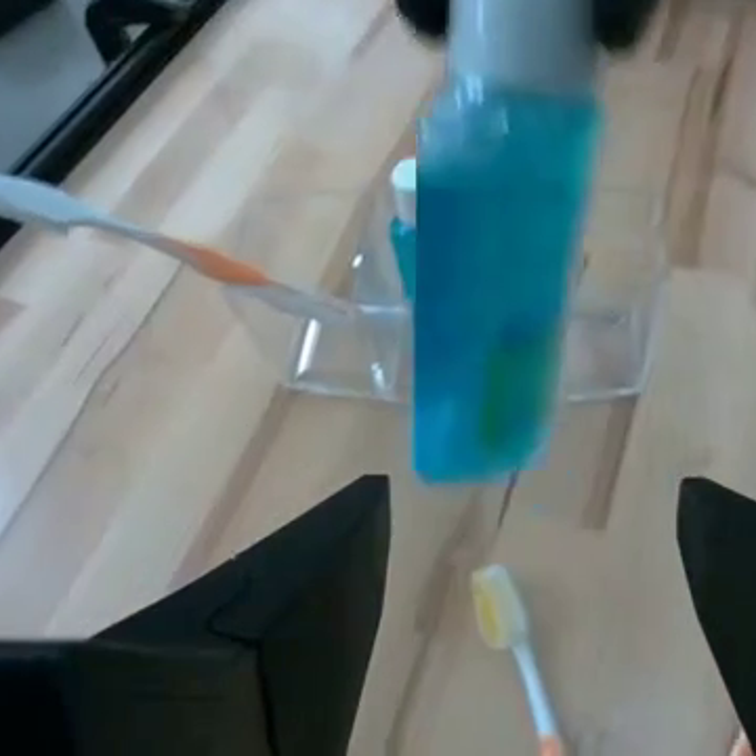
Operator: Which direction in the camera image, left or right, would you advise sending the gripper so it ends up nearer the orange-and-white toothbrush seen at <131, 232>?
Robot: Left.
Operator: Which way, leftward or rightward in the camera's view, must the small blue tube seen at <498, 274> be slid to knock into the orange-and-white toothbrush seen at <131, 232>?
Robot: Leftward.
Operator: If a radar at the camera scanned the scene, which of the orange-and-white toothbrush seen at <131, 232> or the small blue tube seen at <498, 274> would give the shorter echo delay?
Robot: The small blue tube.
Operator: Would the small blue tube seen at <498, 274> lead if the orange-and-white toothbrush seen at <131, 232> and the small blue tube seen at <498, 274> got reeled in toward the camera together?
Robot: Yes.
